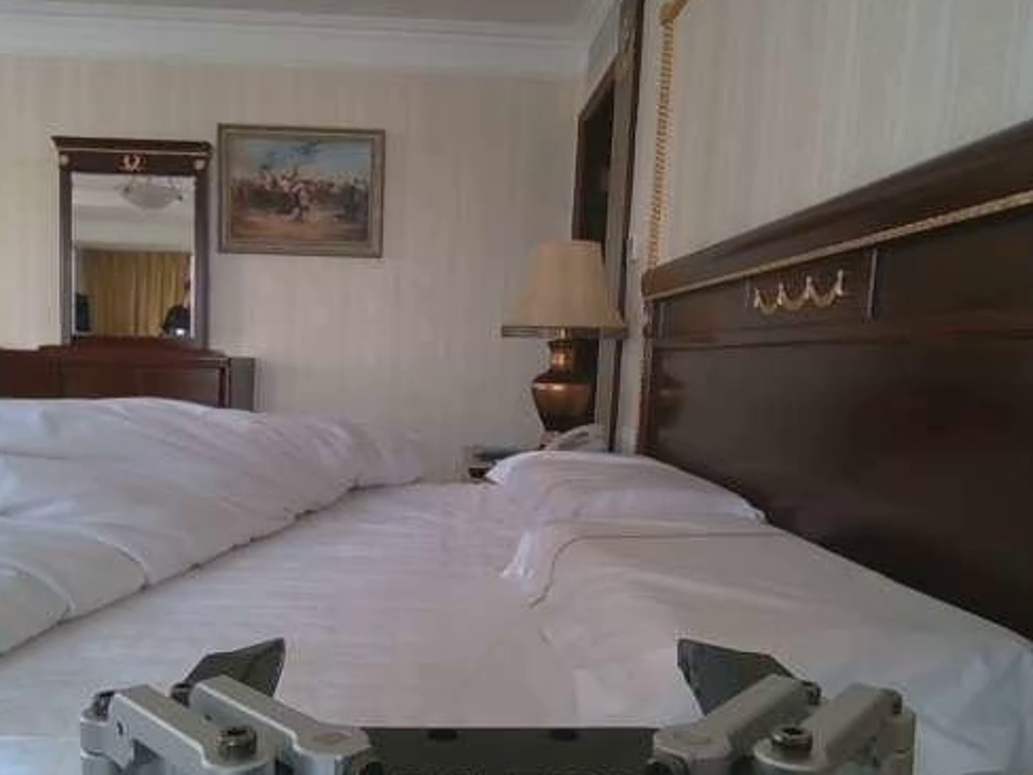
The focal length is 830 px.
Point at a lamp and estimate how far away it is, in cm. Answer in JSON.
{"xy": [568, 310], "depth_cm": 273.4}
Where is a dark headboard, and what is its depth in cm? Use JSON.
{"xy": [898, 363], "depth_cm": 112.8}
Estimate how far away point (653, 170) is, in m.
2.60
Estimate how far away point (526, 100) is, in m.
3.99
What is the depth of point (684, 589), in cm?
89.3
